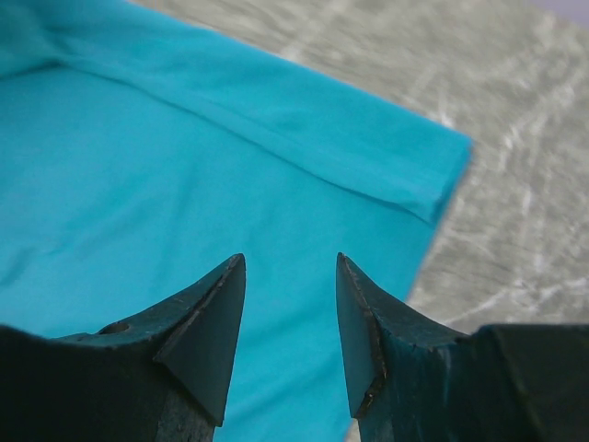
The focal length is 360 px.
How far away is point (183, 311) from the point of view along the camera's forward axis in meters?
0.09

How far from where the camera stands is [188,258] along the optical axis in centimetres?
32.3

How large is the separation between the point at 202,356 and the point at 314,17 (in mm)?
346

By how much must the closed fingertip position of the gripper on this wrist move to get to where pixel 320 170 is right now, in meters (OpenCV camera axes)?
(0.023, -0.062, 0.176)

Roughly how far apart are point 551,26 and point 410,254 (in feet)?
0.83

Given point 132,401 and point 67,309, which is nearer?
point 132,401

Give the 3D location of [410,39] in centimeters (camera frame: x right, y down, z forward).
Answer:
(10.3, -17.0, 34.0)

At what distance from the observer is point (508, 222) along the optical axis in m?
0.32

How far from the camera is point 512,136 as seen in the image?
32.6 cm

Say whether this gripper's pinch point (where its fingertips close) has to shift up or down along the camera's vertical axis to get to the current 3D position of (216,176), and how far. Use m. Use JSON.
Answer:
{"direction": "up", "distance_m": 0.057}

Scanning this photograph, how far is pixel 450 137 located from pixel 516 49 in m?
0.11

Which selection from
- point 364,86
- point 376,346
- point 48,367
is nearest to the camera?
point 48,367

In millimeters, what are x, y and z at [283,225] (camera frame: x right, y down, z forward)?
(-16, 5, 323)

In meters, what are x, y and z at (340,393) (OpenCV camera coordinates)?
(0.032, 0.147, 0.303)

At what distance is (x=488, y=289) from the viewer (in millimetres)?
312

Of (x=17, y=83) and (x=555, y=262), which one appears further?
(x=17, y=83)

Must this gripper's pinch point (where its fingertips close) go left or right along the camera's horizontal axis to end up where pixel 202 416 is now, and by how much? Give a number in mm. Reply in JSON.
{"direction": "left", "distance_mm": 19}

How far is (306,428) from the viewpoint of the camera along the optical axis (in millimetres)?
302

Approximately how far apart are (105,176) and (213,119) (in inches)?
4.46

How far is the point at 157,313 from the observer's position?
8.6 cm

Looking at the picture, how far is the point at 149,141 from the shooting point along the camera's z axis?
0.34 metres

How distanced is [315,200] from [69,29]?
29.2 cm

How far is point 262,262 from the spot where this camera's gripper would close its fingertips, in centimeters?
17.4

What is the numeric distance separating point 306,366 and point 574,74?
0.36 m

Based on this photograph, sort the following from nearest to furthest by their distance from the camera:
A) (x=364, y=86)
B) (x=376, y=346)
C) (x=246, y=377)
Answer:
(x=376, y=346) < (x=246, y=377) < (x=364, y=86)

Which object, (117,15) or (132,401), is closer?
(132,401)

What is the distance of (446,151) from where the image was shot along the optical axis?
1.061 feet
